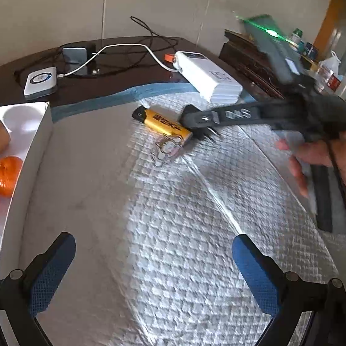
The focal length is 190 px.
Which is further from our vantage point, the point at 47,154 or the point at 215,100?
the point at 215,100

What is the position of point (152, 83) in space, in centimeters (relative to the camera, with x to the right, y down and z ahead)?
(-3.2, -16.0, 30.9)

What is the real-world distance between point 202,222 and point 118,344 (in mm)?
132

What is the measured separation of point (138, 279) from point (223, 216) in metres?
0.102

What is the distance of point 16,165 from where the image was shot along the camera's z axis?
13.0 cm

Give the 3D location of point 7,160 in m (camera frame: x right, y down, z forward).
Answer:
(-0.153, -0.015, 0.128)

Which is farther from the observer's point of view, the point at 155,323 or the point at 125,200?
the point at 125,200

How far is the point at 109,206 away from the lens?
6.40 inches

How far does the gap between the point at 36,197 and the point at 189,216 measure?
0.150m

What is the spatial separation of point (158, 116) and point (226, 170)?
106 mm

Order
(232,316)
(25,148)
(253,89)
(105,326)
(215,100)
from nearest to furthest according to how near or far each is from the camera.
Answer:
(105,326)
(232,316)
(25,148)
(215,100)
(253,89)

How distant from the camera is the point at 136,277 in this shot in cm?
13.2

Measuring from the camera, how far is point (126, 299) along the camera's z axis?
12.0 centimetres

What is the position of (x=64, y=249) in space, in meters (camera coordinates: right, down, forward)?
(-0.057, 0.040, 0.083)

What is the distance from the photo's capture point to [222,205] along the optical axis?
0.629 feet

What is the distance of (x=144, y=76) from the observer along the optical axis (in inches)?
12.59

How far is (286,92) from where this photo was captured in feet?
0.401

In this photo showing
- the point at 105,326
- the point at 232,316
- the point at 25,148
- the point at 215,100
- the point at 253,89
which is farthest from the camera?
the point at 253,89

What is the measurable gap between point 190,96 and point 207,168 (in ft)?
0.492

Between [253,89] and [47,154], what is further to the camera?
[253,89]

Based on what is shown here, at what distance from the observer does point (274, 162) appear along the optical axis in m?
0.258

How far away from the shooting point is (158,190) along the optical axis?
18.4cm

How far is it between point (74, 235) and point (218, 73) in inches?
12.86
